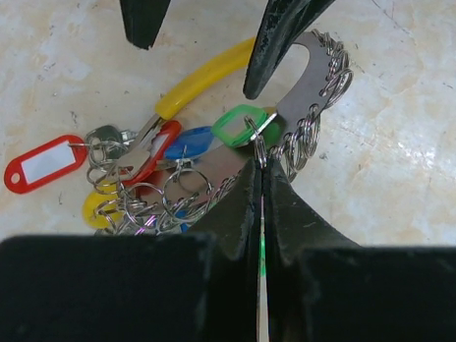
how long the red tag at (x=33, y=169) is?
Options: 1.2 centimetres | 4.7 centimetres | 2.4 centimetres | 0.6 centimetres
4.7 centimetres

For this image, determine the depth of the red tag at (x=33, y=169).
Options: 93.7 centimetres | 21.9 centimetres | 10.6 centimetres | 45.3 centimetres
21.9 centimetres

